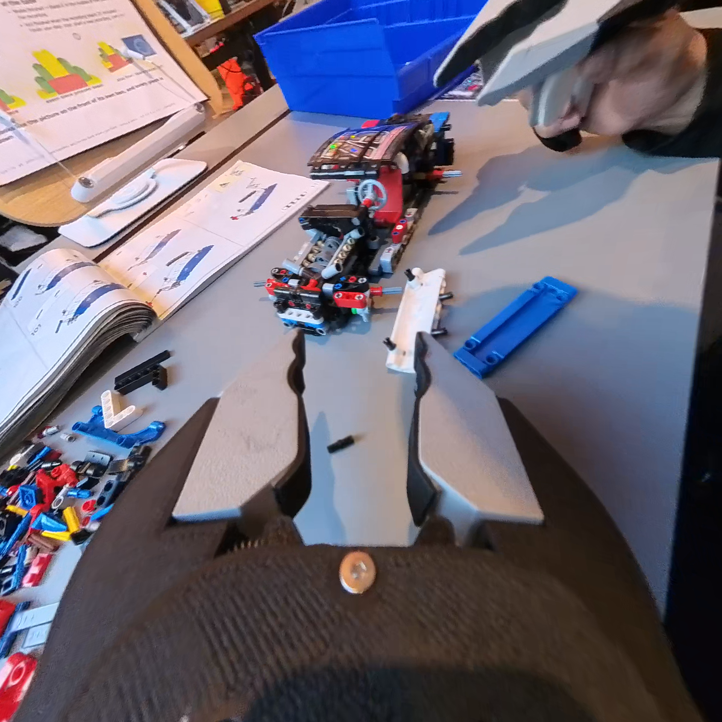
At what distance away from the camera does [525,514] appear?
6.2 cm

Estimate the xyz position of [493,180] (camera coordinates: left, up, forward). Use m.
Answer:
(-0.127, 0.174, 0.291)

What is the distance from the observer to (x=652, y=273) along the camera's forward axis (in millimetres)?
194

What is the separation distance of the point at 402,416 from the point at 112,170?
44.0cm

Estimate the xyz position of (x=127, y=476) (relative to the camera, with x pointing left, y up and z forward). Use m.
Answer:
(0.151, -0.075, 0.196)

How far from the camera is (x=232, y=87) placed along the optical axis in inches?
75.77

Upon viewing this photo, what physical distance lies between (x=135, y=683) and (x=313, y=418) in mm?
156

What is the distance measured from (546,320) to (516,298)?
0.91 inches

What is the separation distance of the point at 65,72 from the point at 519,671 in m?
0.60

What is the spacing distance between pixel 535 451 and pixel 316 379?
0.15m

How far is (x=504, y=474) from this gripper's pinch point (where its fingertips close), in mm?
98

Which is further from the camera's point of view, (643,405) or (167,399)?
(167,399)

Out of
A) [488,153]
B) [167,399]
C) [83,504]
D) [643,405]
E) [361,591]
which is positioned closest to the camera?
[361,591]

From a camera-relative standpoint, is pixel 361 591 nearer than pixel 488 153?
Yes

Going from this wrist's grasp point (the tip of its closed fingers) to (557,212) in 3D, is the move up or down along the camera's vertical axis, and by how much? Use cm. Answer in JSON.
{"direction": "up", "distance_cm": 10.5}

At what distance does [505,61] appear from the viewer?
17.2 centimetres

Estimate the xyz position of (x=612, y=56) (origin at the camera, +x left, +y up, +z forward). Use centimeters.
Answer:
(-15.7, 18.9, 18.9)

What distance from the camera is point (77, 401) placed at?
0.839ft

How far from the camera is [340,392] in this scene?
20.1 cm

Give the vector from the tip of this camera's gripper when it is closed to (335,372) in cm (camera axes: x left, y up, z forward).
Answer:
(1.8, -2.3, 5.8)

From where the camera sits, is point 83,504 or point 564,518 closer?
point 564,518

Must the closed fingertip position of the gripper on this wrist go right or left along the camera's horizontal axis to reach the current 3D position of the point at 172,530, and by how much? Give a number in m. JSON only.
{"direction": "left", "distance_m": 0.037}

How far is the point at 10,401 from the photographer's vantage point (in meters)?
0.24

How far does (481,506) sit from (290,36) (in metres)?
0.63

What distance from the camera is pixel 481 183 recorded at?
0.959 feet

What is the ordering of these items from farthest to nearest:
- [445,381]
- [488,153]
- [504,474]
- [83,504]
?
[488,153]
[83,504]
[445,381]
[504,474]

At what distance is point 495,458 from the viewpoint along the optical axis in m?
0.07
